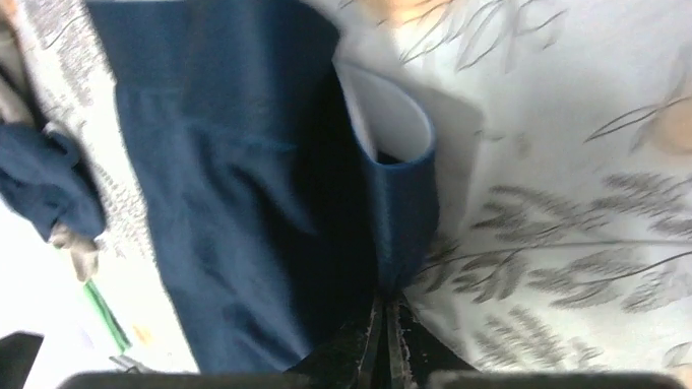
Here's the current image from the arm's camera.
Measure the gap from the fingertips to the navy fabric @ (26,157). Roughly is fine. Use a full sentence.
=> The navy fabric @ (26,157) sits 33 centimeters from the gripper's fingertips.
